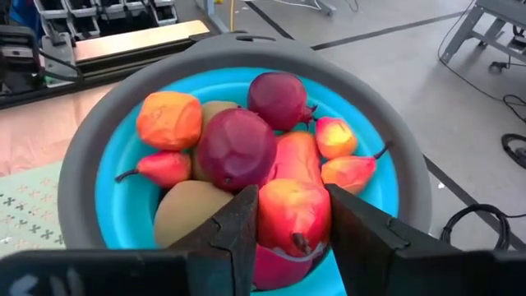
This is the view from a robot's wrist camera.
### Are the robot's fingers to the right of the bowl at pixel (82, 164)? (yes/no)
Yes.

### Would a robot that picked up the oblong fruit at pixel (293, 205) and carried it to the bowl at pixel (82, 164) need to move it farther from the camera or closer to the camera?
Farther.

### What horizontal direction, left or right, takes the oblong fruit at pixel (293, 205) to the bowl at pixel (82, 164) in this picture?
Left.

